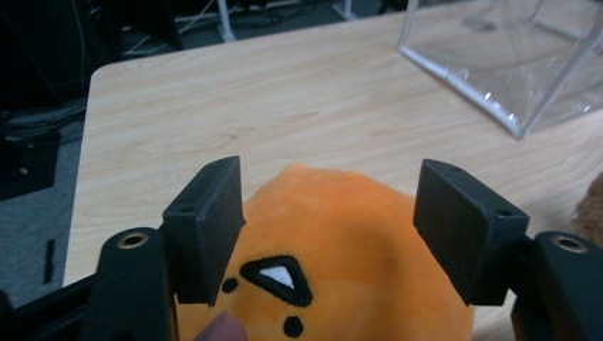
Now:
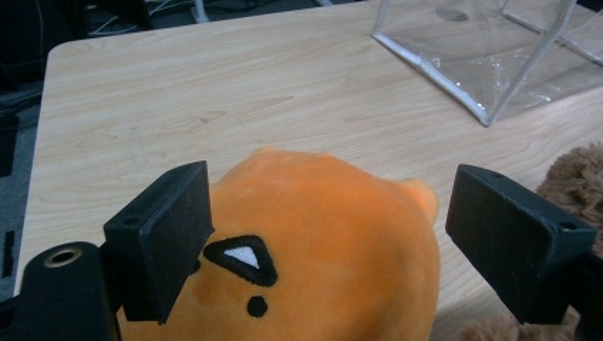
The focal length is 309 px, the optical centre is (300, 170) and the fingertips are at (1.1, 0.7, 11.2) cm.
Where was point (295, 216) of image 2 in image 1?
[327, 236]
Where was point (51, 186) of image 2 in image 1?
[93, 201]
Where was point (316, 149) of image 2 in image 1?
[343, 165]
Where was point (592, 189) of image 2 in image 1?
out of view
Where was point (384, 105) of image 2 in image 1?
[411, 119]
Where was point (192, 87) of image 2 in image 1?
[222, 104]
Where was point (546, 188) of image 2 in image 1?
[587, 205]
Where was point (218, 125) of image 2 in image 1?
[247, 141]
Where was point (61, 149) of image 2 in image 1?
[102, 166]
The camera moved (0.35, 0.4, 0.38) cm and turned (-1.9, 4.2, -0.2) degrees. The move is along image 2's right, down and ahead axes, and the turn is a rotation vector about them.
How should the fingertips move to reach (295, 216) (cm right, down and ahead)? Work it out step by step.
In image 1: (327, 236)
Lens distortion: small
With the camera's turn undone = (327, 236) rotated by (1.9, -4.2, 0.2) degrees = (304, 225)
Disparity in x = 304 - 295 = 9 px, too small to triangulate
Depth ≈ 15.3 cm
Right of the camera = (x - centre x) * depth / focal length = (295 - 300) * 15.3 / 309 = -0.2 cm
Down from the camera = (y - centre y) * depth / focal length = (216 - 170) * 15.3 / 309 = 2.3 cm
Offset = (right, down, depth) - fingertips = (-0.2, 2.3, 15.3) - (1.1, 0.7, 11.2) = (-1.3, 1.6, 4.1) cm
Is that point where the fingertips would close? no
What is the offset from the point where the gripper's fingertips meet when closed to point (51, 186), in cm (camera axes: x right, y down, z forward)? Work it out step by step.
In image 1: (93, 201)
Lens distortion: small
With the camera's turn undone = (93, 201) rotated by (1.9, -4.2, 0.2) degrees = (59, 191)
Disparity in x = 59 - 51 = 8 px, too small to triangulate
Depth ≈ 23.7 cm
Right of the camera ≈ -19.3 cm
Down from the camera ≈ 1.3 cm
Offset = (right, down, depth) - fingertips = (-19.3, 1.3, 23.7) - (1.1, 0.7, 11.2) = (-20.4, 0.6, 12.5) cm
Is that point where the fingertips would close? no
